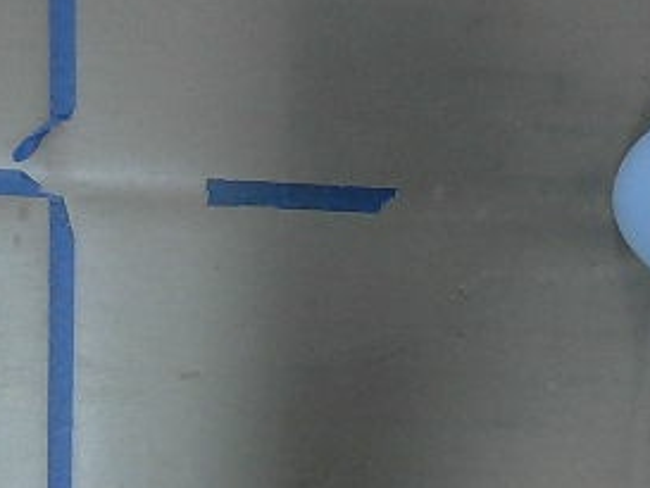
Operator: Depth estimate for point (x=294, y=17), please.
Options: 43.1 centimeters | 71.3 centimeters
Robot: 43.1 centimeters
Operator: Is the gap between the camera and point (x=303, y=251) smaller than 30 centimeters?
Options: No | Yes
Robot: No
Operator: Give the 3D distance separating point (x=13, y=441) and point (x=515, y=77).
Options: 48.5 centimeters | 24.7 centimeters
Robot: 24.7 centimeters
